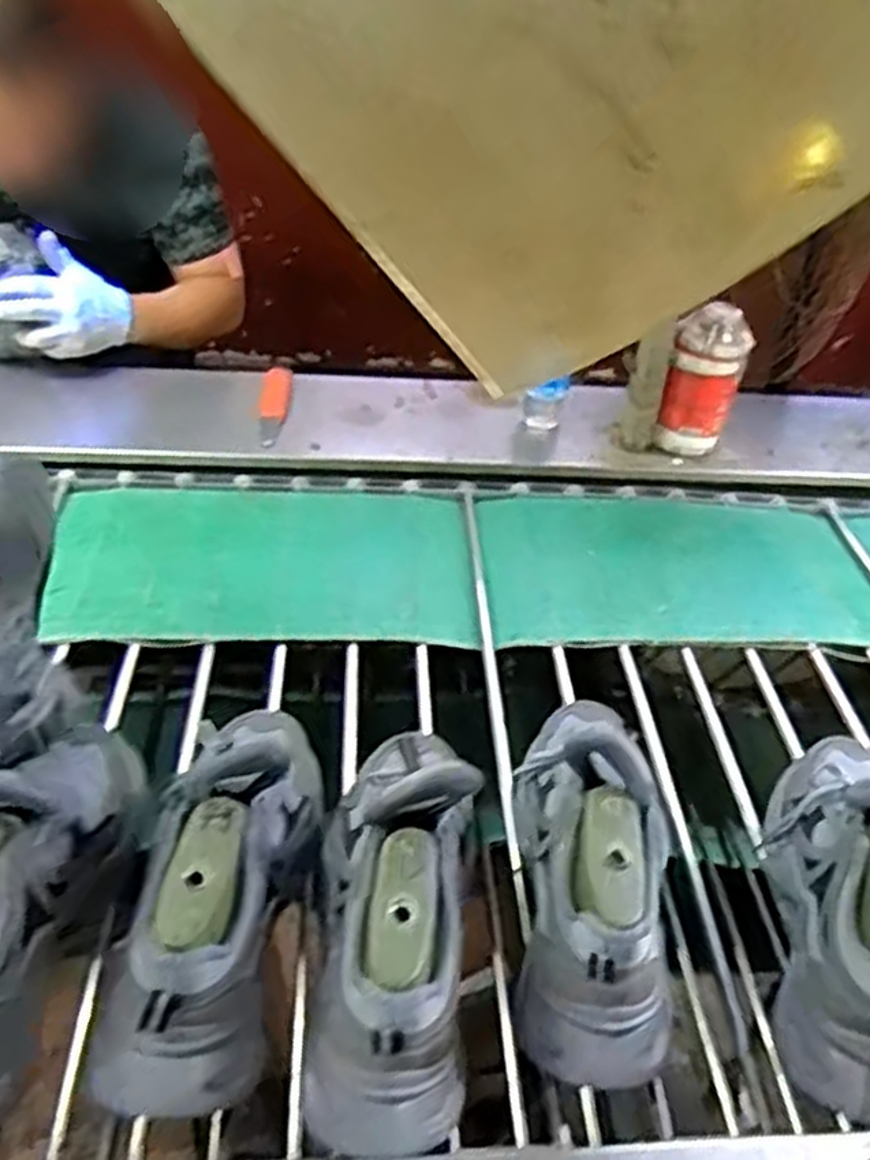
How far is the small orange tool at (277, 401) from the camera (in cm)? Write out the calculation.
Edges: (281, 366), (265, 447)
Real span across the view ≈ 10.9 cm
Apparent span = √((281 - 265)² + (447 - 366)²) = 83 px
Focal length ≈ 970 px
Distance = focal length × real span / apparent span = 970 × 10.9 / 83 = 127.4 cm
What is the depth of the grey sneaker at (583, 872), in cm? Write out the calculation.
Edges: (590, 701), (595, 1090)
Real span across the view ≈ 27.9 cm
Apparent span = √((595 - 590)² + (1090 - 701)²) = 389 px
Distance = focal length × real span / apparent span = 970 × 27.9 / 389 = 69.6 cm
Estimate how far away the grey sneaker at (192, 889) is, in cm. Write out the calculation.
Edges: (260, 708), (163, 1119)
Real span across the view ≈ 29.0 cm
Apparent span = √((260 - 163)² + (1119 - 708)²) = 422 px
Distance = focal length × real span / apparent span = 970 × 29.0 / 422 = 66.7 cm
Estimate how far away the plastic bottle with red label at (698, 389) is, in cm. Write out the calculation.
Edges: (727, 302), (670, 454)
Real span across the view ≈ 21.2 cm
Apparent span = √((727 - 670)² + (454 - 302)²) = 162 px
Distance = focal length × real span / apparent span = 970 × 21.2 / 162 = 126.9 cm
